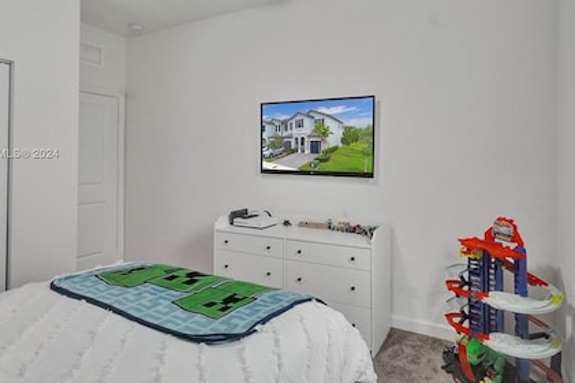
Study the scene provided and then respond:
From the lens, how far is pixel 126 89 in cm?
405

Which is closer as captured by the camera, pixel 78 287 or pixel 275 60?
pixel 78 287

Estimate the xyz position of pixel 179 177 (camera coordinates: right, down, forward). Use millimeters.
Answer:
(-1088, -172, 3751)

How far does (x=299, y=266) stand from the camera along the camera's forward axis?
2.56 metres

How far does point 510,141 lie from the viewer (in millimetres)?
2136

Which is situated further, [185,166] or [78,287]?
[185,166]

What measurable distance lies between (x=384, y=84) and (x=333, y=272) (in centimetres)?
142

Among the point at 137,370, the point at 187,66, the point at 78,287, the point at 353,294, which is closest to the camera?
the point at 137,370

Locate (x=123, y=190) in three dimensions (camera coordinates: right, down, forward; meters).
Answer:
(-1.81, -0.04, 4.16)

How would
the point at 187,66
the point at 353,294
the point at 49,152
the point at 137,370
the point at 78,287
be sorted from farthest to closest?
the point at 187,66, the point at 49,152, the point at 353,294, the point at 78,287, the point at 137,370

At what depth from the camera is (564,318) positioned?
1879mm

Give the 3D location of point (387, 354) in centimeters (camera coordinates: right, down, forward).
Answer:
(66, 104, 233)

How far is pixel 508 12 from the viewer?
80.7 inches

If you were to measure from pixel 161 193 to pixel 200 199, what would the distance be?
53 centimetres

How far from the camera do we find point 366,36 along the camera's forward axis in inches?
101

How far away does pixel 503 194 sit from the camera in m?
2.19

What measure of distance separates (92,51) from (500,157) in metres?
3.93

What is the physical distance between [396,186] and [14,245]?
2.82m

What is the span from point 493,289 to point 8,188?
3337 millimetres

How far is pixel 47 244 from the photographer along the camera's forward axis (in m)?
2.97

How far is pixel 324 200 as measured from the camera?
2891mm

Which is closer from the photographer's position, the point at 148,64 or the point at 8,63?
the point at 8,63

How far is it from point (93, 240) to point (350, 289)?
2878 millimetres
